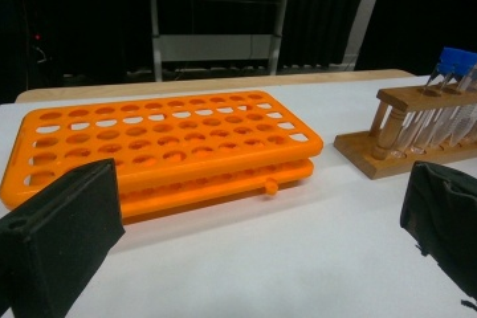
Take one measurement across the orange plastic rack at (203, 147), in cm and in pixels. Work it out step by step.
Actual size ≈ 24.1 cm
Opposite edges: (5, 171), (322, 143)
Size in pixels = sqrt((322 - 5)^2 + (171 - 143)^2) = 318 px
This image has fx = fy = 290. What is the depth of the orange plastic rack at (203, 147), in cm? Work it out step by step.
Distance from the camera = focal length * actual size / size in pixels = 290 * 24.1 / 318 = 22.0 cm
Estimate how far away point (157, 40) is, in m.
1.58
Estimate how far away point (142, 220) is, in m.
0.23
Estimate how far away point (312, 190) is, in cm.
27.5
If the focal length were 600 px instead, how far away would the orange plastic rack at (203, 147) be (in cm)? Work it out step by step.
Distance from the camera = focal length * actual size / size in pixels = 600 * 24.1 / 318 = 45.5 cm
